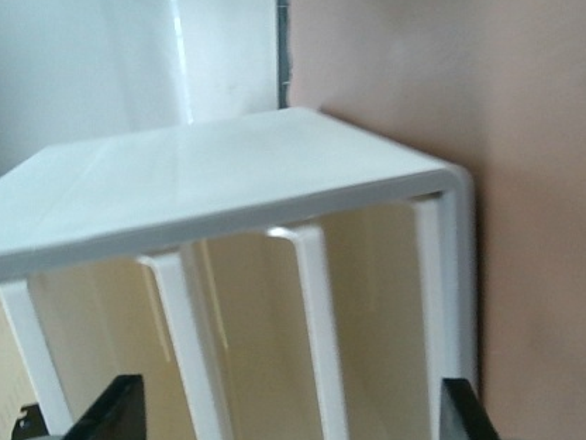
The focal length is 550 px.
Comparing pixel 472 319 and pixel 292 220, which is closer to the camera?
pixel 292 220

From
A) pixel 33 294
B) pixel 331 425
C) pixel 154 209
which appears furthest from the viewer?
pixel 331 425

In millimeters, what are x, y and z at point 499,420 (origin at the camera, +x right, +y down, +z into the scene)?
(116, 112, 300)

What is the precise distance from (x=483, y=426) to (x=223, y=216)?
15.4cm

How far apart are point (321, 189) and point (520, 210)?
9.3 cm

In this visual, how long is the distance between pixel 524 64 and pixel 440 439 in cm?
15.8

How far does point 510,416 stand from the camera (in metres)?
0.287

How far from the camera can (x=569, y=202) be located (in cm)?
21.1

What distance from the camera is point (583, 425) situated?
0.226 meters

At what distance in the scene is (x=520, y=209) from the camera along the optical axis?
0.805ft

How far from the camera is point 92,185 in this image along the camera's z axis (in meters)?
0.340

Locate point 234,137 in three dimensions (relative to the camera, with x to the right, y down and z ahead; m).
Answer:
(-0.047, -0.067, 0.443)

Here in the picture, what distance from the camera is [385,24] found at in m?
0.369

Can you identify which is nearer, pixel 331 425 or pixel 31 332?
pixel 31 332

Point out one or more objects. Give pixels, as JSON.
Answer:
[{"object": "cream drawer fronts", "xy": [252, 384]}]

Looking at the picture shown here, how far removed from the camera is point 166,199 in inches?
11.17

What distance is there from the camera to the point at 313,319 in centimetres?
27.3

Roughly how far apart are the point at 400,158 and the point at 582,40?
123 millimetres
